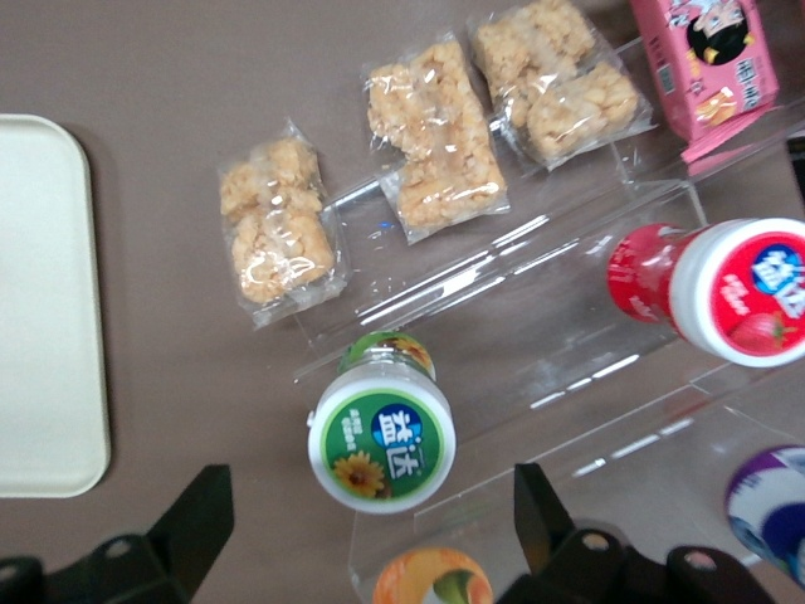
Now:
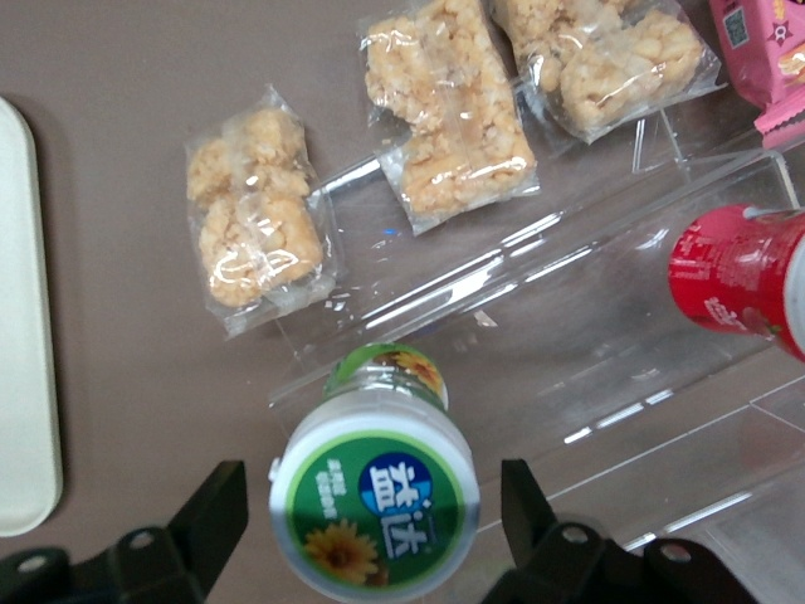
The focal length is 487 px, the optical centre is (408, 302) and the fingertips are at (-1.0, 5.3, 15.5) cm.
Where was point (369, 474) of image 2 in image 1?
[378, 419]
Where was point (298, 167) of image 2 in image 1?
[313, 189]
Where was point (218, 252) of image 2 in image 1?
[248, 258]
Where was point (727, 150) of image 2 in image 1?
[662, 175]
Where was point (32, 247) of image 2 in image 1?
[85, 253]
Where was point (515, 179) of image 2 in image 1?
[489, 200]
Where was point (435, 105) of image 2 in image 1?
[425, 138]
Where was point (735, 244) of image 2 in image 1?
[649, 256]
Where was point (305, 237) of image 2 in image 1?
[320, 246]
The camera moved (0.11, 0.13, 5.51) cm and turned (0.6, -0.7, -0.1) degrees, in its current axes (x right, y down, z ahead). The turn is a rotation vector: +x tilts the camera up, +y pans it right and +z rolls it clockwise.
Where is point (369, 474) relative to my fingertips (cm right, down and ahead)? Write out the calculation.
In image 1: (378, 419)
Lens distortion: small
Without the rotation = (378, 419) rotated by (-0.6, 0.7, 0.1) degrees = (384, 424)
Parallax in y = 424 − 474 = -50 px
Pixels from centre = 424 − 302 = 122 px
Depth = (focal length × move down − pixels from centre × move ahead) ÷ parallax = (487 × 0.13 − 122 × 5.51) ÷ (-50) = (63.31 − 672.22) ÷ (-50) = -608.91 ÷ (-50) = 12.2 cm
Right of the camera = (x − centre x) × depth ÷ focal length = (369 − 408) × 12.2 ÷ 487 = -1.0 cm
Down from the camera = (y − centre y) × depth ÷ focal length = (474 − 302) × 12.2 ÷ 487 = 4.3 cm
Offset = (right, down, depth) − fingertips = (-1.0, 4.3, 12.2) − (-1.0, 5.3, 15.5) = (0.0, -1.0, -3.3) cm
Between the fingers? maybe
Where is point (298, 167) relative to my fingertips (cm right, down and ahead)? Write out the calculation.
In image 1: (313, 189)
Lens distortion: small
Without the rotation = (313, 189) rotated by (-0.6, 0.7, 0.1) degrees = (320, 194)
Parallax in y = 194 − 167 = 27 px
Pixels from centre = 194 − 302 = -108 px
Depth = (focal length × move down − pixels from centre × move ahead) ÷ parallax = (487 × 0.13 − (-108) × 5.51) ÷ 27 = (63.31 − (-595.08)) ÷ 27 = 658.39 ÷ 27 = 24.4 cm
Right of the camera = (x − centre x) × depth ÷ focal length = (298 − 408) × 24.4 ÷ 487 = -5.5 cm
Down from the camera = (y − centre y) × depth ÷ focal length = (167 − 302) × 24.4 ÷ 487 = -6.8 cm
Offset = (right, down, depth) − fingertips = (-5.5, -6.8, 24.4) − (-1.0, 5.3, 15.5) = (-4.5, -12.1, 8.9) cm
Between the fingers? no
